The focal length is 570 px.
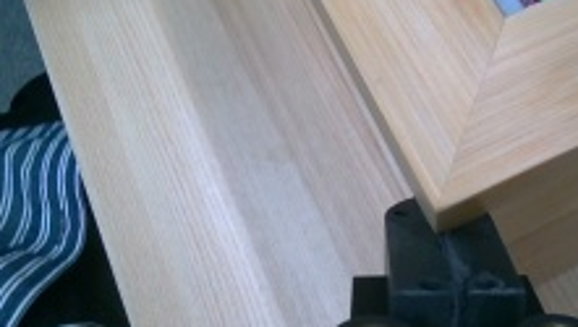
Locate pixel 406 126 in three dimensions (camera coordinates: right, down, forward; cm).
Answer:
(1.9, -0.6, 8.9)

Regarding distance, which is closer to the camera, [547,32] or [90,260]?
[547,32]

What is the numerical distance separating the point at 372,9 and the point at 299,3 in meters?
0.150

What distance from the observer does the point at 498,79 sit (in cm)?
8.7

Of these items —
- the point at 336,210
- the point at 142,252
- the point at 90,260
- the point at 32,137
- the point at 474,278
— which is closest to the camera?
the point at 474,278

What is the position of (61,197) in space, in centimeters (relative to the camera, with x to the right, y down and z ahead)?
(-11.2, 1.8, 30.8)

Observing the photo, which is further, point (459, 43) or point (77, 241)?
point (77, 241)

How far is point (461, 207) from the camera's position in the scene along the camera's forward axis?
3.30 inches

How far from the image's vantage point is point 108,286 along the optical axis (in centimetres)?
29.1

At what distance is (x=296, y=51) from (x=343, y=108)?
3.4cm

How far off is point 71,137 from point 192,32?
69 millimetres

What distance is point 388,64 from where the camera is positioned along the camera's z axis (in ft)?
0.306

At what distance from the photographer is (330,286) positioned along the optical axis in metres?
0.196

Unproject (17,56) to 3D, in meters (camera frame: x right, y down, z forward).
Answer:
(-0.531, -0.211, 1.254)

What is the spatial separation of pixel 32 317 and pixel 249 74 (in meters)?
0.144

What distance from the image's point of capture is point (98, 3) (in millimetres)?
287

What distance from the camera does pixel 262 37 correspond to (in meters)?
0.244

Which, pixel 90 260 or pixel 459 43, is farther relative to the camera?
pixel 90 260

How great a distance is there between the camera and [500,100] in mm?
85

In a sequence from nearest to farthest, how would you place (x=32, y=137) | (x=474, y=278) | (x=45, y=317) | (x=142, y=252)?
(x=474, y=278) < (x=142, y=252) < (x=45, y=317) < (x=32, y=137)

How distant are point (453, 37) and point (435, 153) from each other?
0.067 feet

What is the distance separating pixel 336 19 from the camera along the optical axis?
10.0 centimetres
